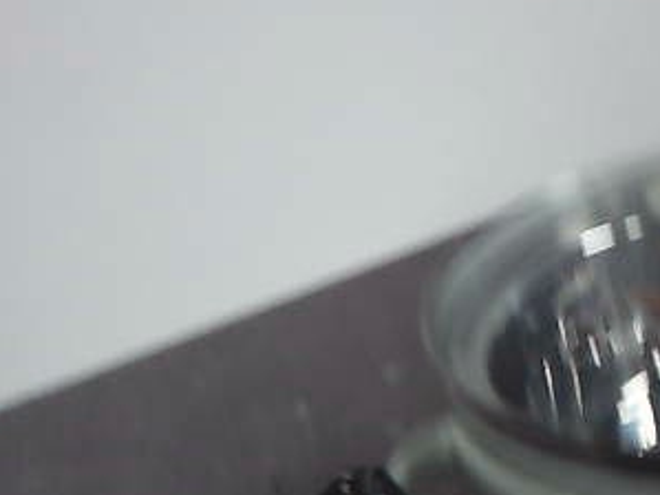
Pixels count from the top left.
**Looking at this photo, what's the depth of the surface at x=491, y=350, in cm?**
34.3 centimeters, roughly.

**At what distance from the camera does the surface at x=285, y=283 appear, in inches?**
I'd estimate 33.3 inches.

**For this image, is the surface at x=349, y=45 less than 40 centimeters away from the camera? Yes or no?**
no

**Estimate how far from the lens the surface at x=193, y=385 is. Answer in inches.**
Close to 28.5 inches.

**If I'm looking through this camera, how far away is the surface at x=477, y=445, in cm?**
31.8 centimeters.

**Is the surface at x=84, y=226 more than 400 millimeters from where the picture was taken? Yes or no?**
yes

